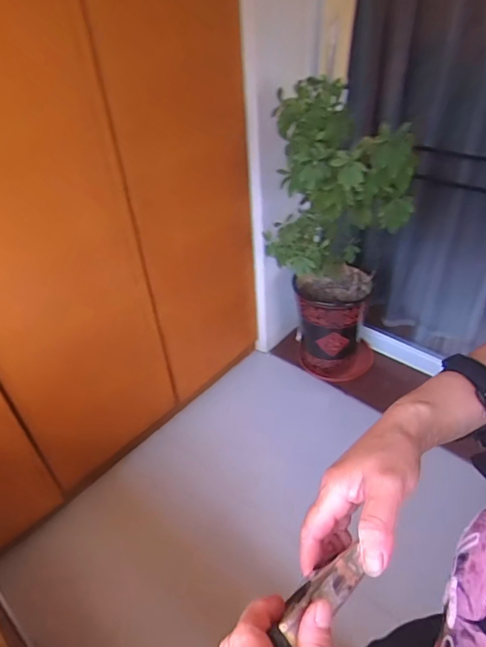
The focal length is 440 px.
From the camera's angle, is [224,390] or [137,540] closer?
[137,540]

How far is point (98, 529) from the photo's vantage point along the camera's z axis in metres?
1.362

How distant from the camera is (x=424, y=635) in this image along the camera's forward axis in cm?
60.6

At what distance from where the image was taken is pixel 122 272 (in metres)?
1.313

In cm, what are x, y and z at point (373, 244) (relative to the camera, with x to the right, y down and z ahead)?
(46.5, -28.0, 157.5)

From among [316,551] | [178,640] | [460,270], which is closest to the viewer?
[316,551]

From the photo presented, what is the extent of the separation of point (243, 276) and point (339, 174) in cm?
62.2

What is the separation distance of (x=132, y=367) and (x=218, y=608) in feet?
2.540

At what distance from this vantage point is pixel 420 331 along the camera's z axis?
1900 millimetres

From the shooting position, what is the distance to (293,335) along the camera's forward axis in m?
1.913

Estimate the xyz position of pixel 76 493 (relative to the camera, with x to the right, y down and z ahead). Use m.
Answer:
(-0.530, 0.539, 1.406)

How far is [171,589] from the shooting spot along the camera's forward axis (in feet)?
4.341

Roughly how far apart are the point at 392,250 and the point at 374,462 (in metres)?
1.454

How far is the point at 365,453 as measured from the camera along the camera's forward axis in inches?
12.83

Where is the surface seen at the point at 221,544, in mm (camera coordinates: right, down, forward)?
(-70, 721, 1439)

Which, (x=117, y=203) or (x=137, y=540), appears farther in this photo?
(x=137, y=540)

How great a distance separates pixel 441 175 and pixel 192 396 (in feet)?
3.636

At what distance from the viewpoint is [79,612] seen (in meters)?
1.193

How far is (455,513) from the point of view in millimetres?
671

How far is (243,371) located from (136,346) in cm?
46.7

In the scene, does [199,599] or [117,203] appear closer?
[117,203]

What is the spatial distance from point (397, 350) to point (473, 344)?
0.409m

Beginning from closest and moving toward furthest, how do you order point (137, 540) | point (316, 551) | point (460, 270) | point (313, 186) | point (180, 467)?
point (316, 551)
point (313, 186)
point (137, 540)
point (180, 467)
point (460, 270)
